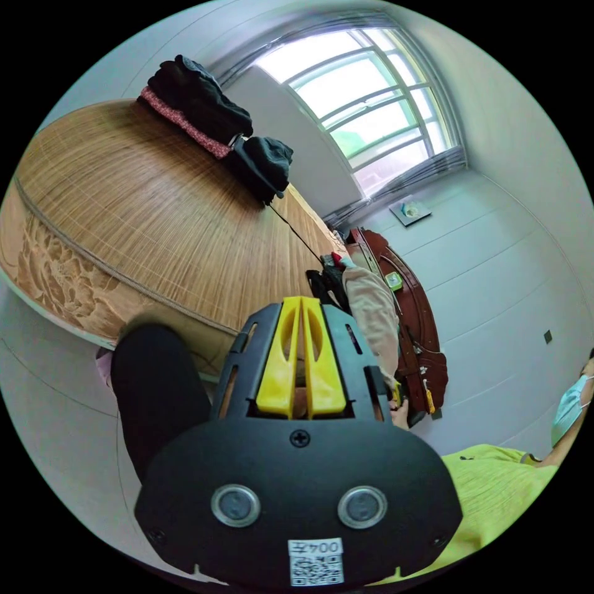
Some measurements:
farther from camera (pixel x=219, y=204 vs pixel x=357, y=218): Pixel x=357, y=218
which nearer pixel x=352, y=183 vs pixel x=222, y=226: Pixel x=222, y=226
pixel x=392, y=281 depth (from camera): 6.4 ft
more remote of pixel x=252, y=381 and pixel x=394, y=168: Pixel x=394, y=168
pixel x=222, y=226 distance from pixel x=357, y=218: 10.1 ft
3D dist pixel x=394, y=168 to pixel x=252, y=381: 11.8 ft
